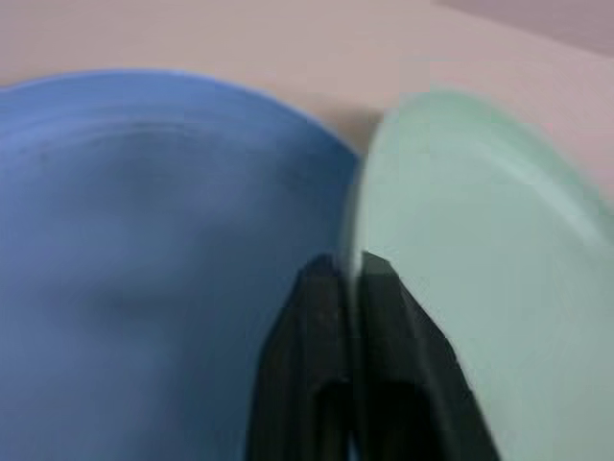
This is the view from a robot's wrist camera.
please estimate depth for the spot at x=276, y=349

about 0.067 m

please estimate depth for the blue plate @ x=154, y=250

about 0.134 m

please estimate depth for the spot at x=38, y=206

about 0.131 m

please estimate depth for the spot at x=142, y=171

about 0.149 m

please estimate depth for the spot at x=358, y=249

about 0.086 m

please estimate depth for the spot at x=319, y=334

about 0.065 m

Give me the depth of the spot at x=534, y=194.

about 0.190 m

